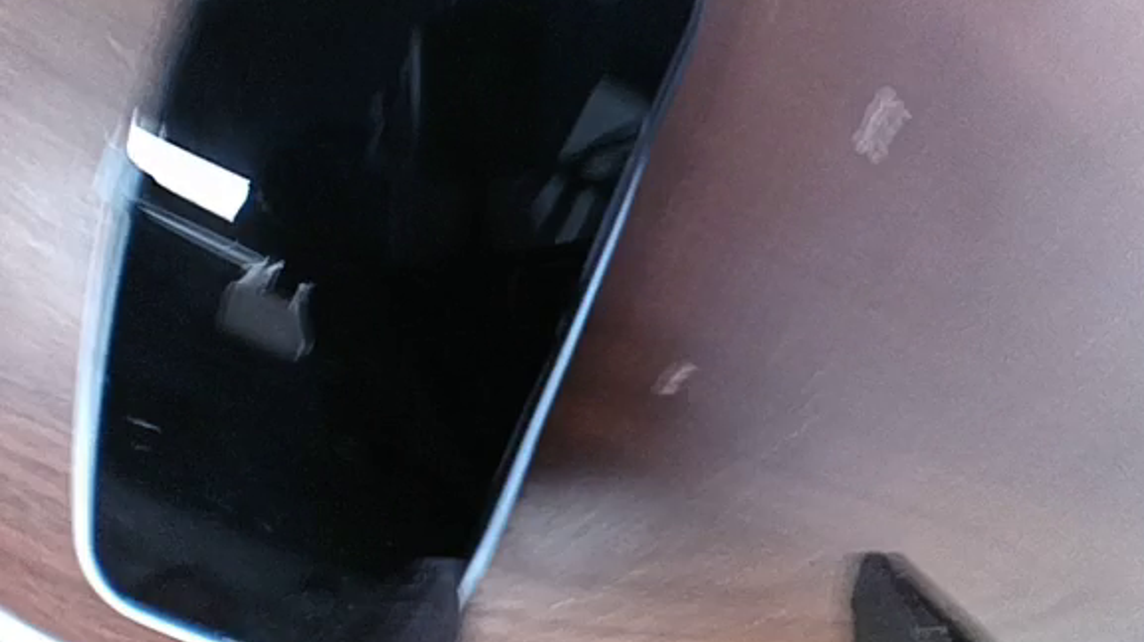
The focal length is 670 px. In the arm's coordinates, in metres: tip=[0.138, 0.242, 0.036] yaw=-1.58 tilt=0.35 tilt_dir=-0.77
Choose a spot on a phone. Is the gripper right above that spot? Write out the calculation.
Phone: at (381, 163)
Going straight down, the gripper lands at: (613, 498)
Gap right in the image ≈ -0.036 m
Gap up in the image ≈ 0.066 m
Image right, in the arm's axes = (cos(yaw), sin(yaw)) = (cos(-1.58), sin(-1.58)) = (-0.009, -1.000)
Image up, in the arm's axes = (-sin(yaw), cos(yaw)) = (1.000, -0.009)
Move = gap right × image right + gap up × image up = -0.036 × (-0.009, -1.000) + 0.066 × (1.000, -0.009) = (0.066, 0.035) m
Target = tip + move = (0.138, 0.242) + (0.066, 0.035) = (0.204, 0.277) m
Length of the move = √(0.066² + 0.035²) = 0.075 m
Lined up (within 0.02 m)? 0.075 ≥ 0.02, so no
